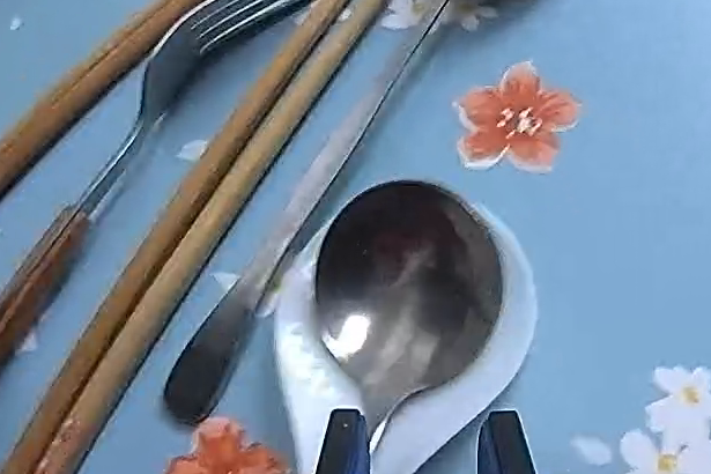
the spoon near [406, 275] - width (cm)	4
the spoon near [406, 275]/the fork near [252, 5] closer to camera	spoon
